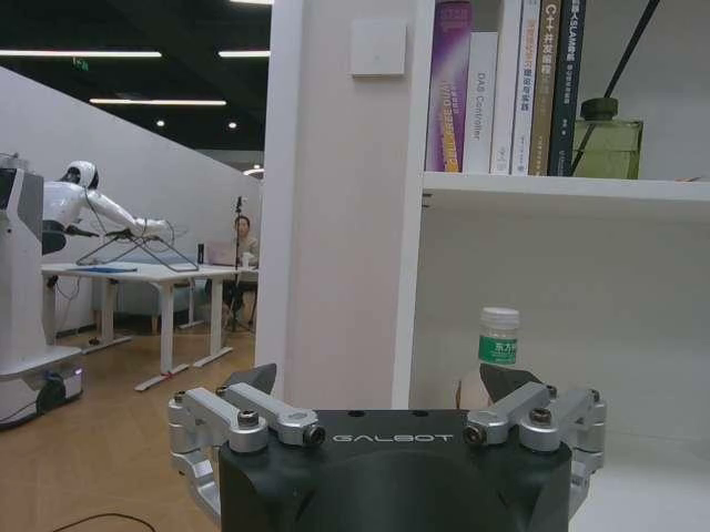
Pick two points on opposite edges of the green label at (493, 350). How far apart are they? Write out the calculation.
Actual size ≈ 3.9 cm
Edges: (479, 349), (516, 352)
Size in the image = √((516 − 479)² + (352 − 349)²) = 37 px
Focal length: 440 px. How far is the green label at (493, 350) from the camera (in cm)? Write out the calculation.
Distance from the camera = focal length × actual size ÷ size in the image = 440 × 3.9 ÷ 37 = 46.4 cm
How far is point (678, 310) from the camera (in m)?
0.64
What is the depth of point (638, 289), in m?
0.65
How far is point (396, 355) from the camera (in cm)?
46.1
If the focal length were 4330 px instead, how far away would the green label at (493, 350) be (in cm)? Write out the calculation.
Distance from the camera = focal length × actual size ÷ size in the image = 4330 × 3.9 ÷ 37 = 456.4 cm
